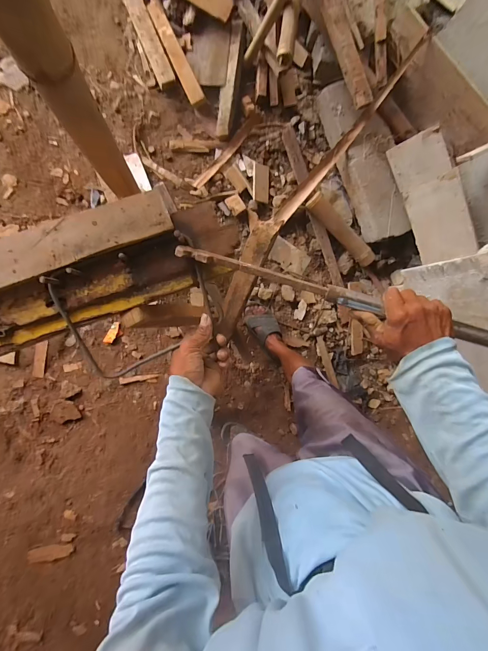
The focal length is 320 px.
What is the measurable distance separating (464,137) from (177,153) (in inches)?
40.65

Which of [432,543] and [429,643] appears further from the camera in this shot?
[432,543]

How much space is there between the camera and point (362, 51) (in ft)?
3.624

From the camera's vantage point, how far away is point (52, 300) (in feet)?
1.486

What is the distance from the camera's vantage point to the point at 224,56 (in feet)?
3.780

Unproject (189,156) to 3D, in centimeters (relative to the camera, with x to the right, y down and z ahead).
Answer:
(-20.8, -65.1, 121.5)

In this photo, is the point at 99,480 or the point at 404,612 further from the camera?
the point at 99,480

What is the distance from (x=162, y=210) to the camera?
1.449 feet

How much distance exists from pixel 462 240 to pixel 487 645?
3.787ft

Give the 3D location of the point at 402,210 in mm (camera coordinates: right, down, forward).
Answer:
(606, -440, 1206)

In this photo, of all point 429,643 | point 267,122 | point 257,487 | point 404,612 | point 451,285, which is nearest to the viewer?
point 429,643

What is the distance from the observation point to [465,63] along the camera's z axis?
3.232 feet

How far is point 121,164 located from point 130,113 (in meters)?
0.794

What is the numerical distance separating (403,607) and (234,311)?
0.740 m

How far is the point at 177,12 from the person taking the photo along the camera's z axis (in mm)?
1146

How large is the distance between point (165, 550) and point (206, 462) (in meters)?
0.109

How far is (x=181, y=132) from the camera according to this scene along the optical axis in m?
1.196

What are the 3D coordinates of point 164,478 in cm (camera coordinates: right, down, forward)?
(-9.6, 18.4, 38.1)

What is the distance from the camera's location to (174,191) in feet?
3.947

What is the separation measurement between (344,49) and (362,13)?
7.05 inches

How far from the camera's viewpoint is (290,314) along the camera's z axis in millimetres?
1309

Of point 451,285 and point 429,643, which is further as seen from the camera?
point 451,285

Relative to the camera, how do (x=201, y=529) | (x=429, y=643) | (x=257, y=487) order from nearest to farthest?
(x=429, y=643) < (x=201, y=529) < (x=257, y=487)
